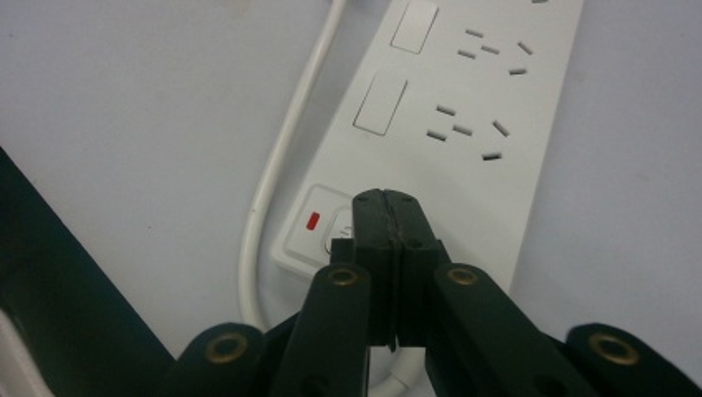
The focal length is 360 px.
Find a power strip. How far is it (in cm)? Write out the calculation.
Pixel: (437, 136)
Opposite edges: (337, 111), (540, 163)
Span in pixels = √((540 - 337)² + (163 - 111)²) = 210 px
Physical span ≈ 8.5 cm
Depth = focal length × physical span / span in pixels = 360 × 8.5 / 210 = 14.6 cm
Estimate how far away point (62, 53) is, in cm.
19.3
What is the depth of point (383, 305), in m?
0.078
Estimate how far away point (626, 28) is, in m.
0.194
